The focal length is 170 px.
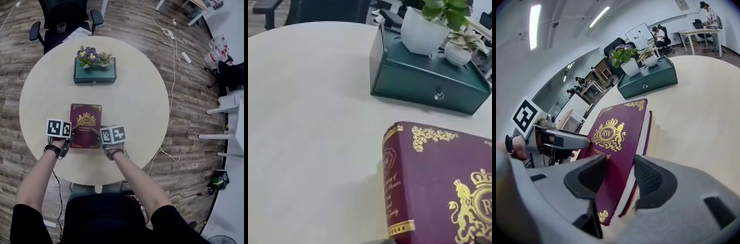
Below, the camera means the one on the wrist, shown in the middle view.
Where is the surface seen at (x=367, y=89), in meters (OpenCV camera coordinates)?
(-0.006, -0.060, 0.321)

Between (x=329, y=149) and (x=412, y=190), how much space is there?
0.15 m

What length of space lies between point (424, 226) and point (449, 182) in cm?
3.5

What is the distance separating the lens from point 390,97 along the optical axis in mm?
316

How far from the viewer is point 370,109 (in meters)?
0.29

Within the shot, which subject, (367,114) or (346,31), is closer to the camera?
(367,114)

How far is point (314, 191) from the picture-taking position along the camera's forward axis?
0.18 meters

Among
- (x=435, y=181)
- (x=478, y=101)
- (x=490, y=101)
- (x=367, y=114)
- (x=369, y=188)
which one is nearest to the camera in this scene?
(x=435, y=181)

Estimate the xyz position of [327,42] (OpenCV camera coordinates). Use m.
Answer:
(-0.108, -0.191, 0.414)

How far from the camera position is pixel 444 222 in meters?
0.08

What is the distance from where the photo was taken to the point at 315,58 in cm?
35.6

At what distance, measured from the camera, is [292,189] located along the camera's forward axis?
183mm

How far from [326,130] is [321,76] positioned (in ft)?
0.41

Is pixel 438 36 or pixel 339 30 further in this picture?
pixel 339 30

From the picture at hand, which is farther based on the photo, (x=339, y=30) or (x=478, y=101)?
(x=339, y=30)

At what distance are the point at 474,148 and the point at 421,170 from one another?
54mm

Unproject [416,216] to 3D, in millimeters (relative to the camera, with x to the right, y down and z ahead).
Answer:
(25, 57, 86)

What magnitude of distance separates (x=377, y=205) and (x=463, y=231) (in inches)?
4.74

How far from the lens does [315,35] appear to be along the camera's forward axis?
1.396ft

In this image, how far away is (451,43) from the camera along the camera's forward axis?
0.31 metres

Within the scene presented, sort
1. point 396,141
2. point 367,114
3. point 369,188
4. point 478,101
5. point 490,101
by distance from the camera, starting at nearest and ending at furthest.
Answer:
point 396,141, point 369,188, point 367,114, point 478,101, point 490,101

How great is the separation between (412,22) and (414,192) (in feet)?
0.99

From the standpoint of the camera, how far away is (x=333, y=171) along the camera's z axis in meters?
0.20
